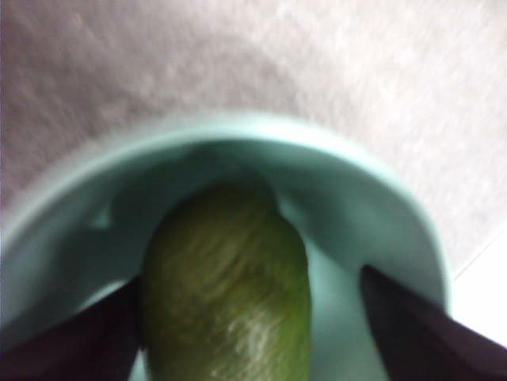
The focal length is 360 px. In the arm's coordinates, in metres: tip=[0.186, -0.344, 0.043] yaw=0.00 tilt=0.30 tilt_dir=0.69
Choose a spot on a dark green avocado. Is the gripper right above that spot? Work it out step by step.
Dark green avocado: at (226, 293)
Where the gripper would land: (262, 277)
Offset right in the picture ≈ -0.017 m
Offset up in the picture ≈ 0.012 m (measured in the arm's xy plane; from this camera angle, the point appears below the landing spot)
Picture right, in the arm's axes = (cos(yaw), sin(yaw)) = (cos(0.00), sin(0.00)) = (1.000, 0.000)
Picture up, in the arm's axes = (-sin(yaw), cos(yaw)) = (0.000, 1.000)
Move = offset right × picture right + offset up × picture up = -0.017 × (1.000, 0.000) + 0.012 × (0.000, 1.000) = (-0.017, 0.012) m
New position = tip + move = (0.186, -0.344) + (-0.017, 0.012) = (0.169, -0.332) m
Distance to move = √((-0.017)² + 0.012²) = 0.021 m
Lined up (within 0.02 m)? 0.021 ≥ 0.02, so no
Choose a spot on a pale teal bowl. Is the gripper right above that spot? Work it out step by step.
Pale teal bowl: at (238, 135)
Where the gripper would land: (262, 277)
Offset right in the picture ≈ -0.006 m
Offset up in the picture ≈ 0.048 m
Picture right, in the arm's axes = (cos(yaw), sin(yaw)) = (cos(0.00), sin(0.00)) = (1.000, 0.000)
Picture up, in the arm's axes = (-sin(yaw), cos(yaw)) = (0.000, 1.000)
Move = offset right × picture right + offset up × picture up = -0.006 × (1.000, 0.000) + 0.048 × (0.000, 1.000) = (-0.006, 0.048) m
New position = tip + move = (0.186, -0.344) + (-0.006, 0.048) = (0.180, -0.296) m
Distance to move = √((-0.006)² + 0.048²) = 0.048 m
Lined up (within 0.02 m)? 0.048 ≥ 0.02, so no
